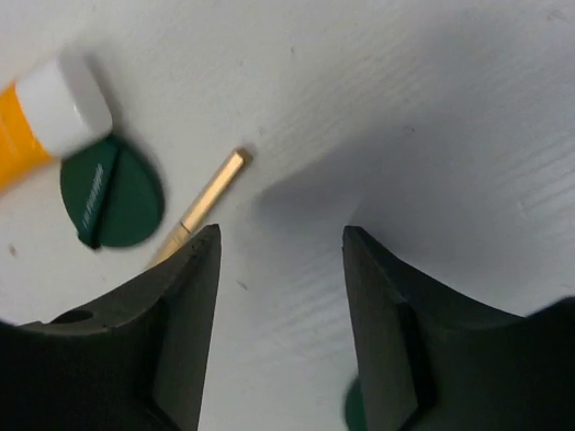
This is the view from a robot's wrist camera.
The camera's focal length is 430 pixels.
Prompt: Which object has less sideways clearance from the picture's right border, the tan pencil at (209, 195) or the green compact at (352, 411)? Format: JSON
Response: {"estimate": "the green compact"}

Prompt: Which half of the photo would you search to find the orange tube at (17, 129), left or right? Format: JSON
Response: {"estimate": "left"}

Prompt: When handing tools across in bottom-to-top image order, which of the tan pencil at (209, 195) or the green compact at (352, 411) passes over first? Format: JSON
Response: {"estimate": "the green compact"}

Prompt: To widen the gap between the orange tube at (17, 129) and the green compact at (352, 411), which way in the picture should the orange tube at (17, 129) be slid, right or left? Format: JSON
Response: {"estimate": "left"}

